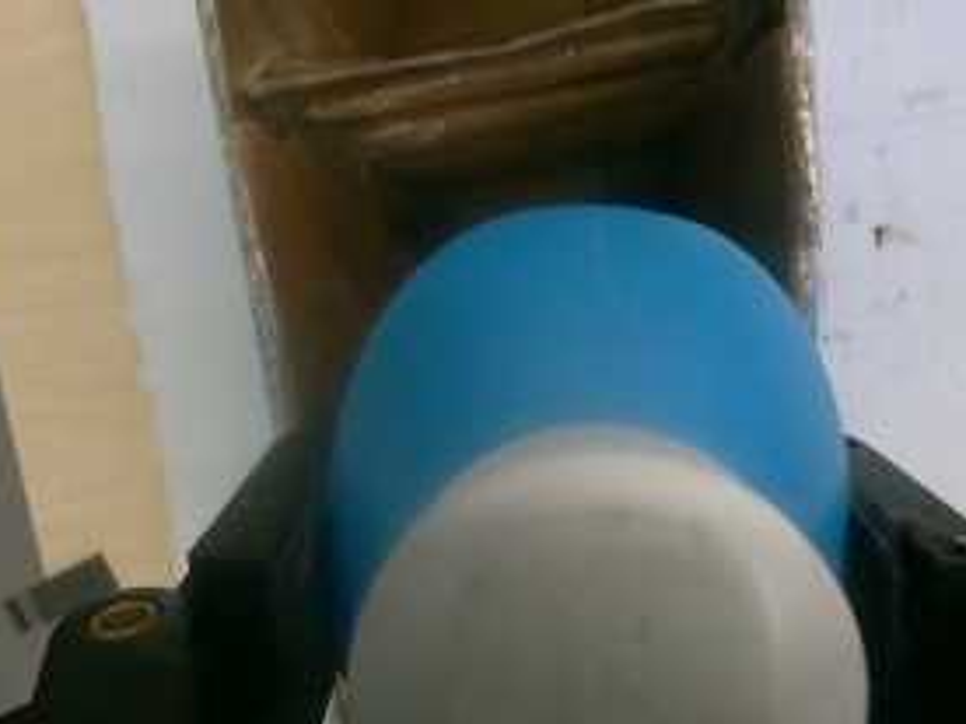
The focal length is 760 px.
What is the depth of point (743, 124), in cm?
15.7
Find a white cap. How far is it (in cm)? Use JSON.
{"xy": [607, 676], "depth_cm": 5.6}
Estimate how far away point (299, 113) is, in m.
0.168
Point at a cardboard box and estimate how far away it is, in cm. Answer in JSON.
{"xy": [432, 113], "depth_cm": 19.1}
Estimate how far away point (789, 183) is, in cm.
13.1
